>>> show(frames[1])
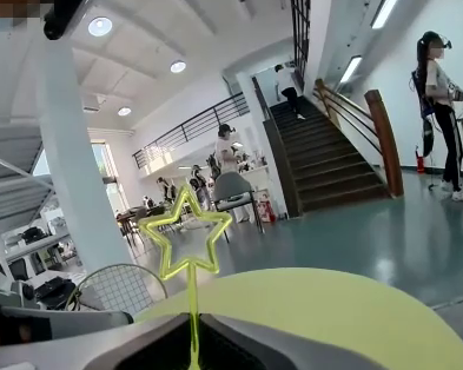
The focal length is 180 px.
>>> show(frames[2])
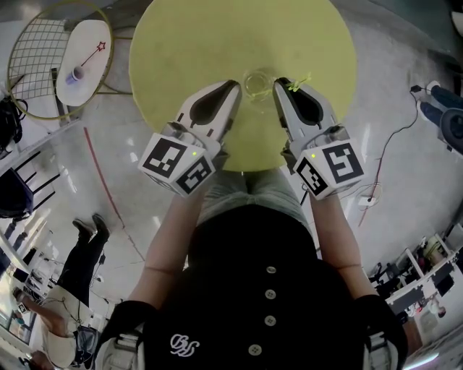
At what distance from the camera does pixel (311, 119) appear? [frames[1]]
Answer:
Approx. 4.08 m.
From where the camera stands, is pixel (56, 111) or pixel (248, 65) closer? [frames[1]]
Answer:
Pixel (56, 111).
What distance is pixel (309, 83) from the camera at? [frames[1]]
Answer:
Approx. 4.23 m.
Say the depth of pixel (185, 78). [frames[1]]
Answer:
Approx. 6.55 m.
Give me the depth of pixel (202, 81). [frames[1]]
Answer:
Approx. 6.50 m.
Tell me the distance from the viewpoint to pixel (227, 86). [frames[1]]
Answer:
Approx. 6.67 m.
